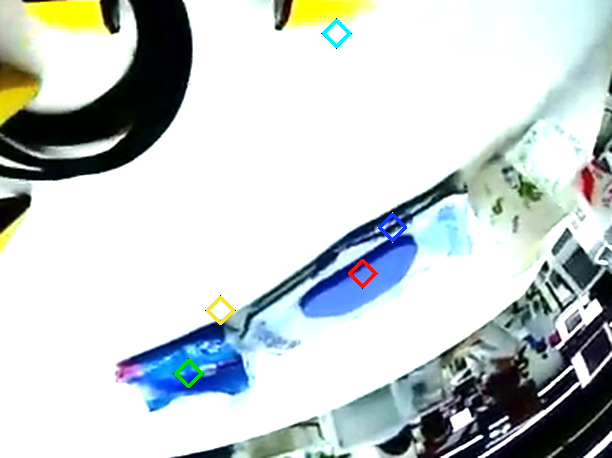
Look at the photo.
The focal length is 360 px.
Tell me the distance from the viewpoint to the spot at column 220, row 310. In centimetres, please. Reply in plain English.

The depth of the spot at column 220, row 310 is 28.0 cm.

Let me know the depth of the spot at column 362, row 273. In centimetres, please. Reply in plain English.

The range from the camera to the spot at column 362, row 273 is 29.1 cm.

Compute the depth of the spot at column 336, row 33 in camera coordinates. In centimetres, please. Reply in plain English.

The estimated depth of the spot at column 336, row 33 from the camera is 14.3 cm.

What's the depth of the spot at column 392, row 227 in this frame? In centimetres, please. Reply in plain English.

Measured from the camera, the spot at column 392, row 227 is 26.4 cm away.

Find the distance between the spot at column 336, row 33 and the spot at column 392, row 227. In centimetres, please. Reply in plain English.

The Euclidean distance from the spot at column 336, row 33 to the spot at column 392, row 227 measures 15.5 cm.

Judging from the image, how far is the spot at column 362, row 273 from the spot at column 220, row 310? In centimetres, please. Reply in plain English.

As the crow flies, the spot at column 362, row 273 to the spot at column 220, row 310 is 11.7 cm.

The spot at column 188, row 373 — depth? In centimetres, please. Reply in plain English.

Measured from the camera, the spot at column 188, row 373 is 32.2 cm away.

